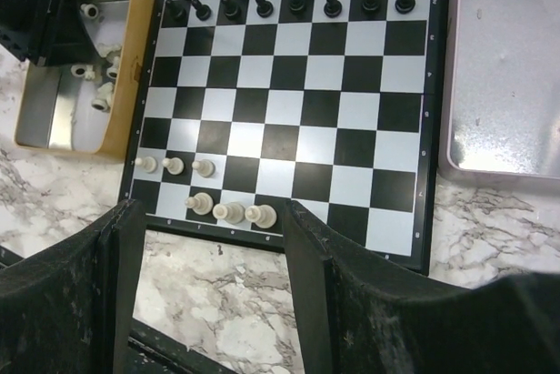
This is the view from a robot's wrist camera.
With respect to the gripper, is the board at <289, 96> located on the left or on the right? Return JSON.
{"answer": "right"}
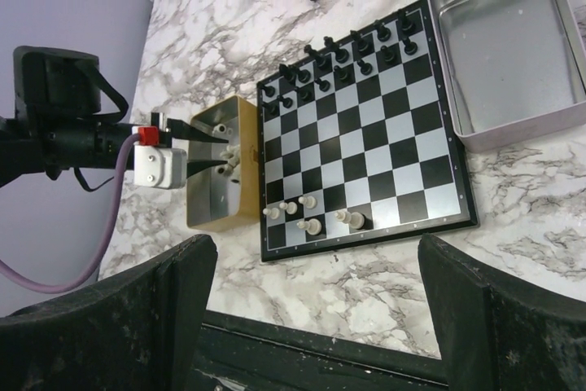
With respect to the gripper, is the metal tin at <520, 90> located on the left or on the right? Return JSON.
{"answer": "right"}
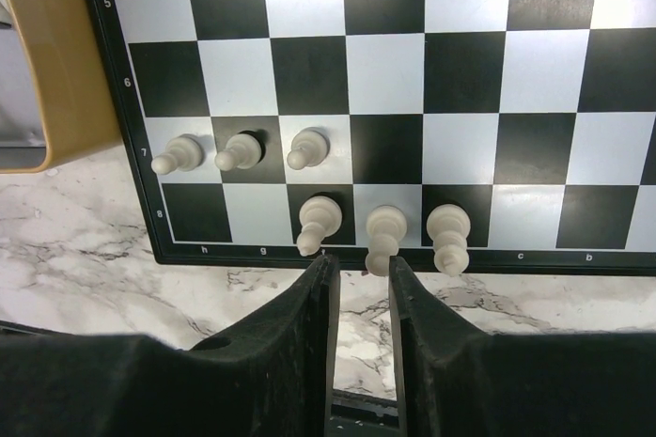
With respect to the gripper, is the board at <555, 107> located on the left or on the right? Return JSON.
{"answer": "right"}
